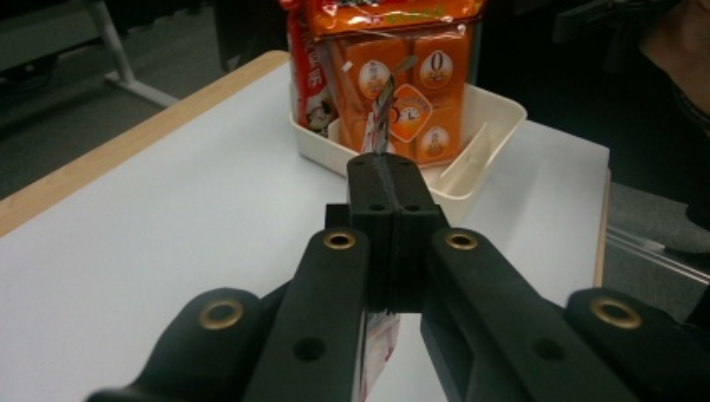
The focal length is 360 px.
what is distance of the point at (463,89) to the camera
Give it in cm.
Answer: 39.4
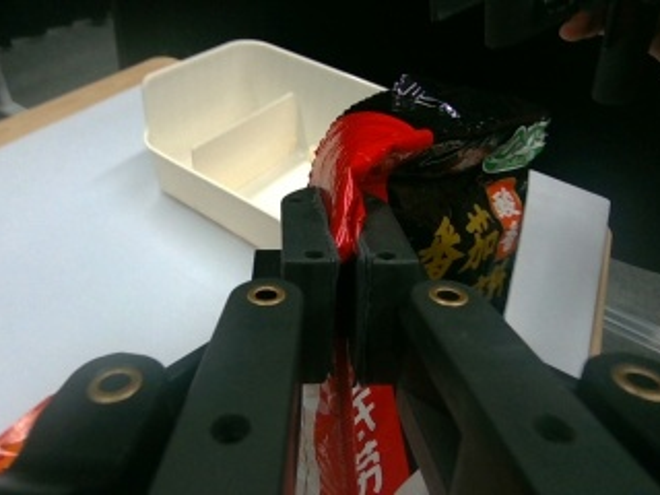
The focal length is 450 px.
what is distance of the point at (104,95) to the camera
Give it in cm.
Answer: 49.7
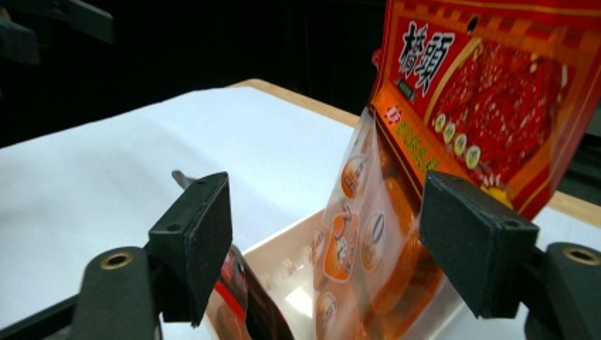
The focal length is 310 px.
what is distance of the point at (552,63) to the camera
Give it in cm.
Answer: 9.4
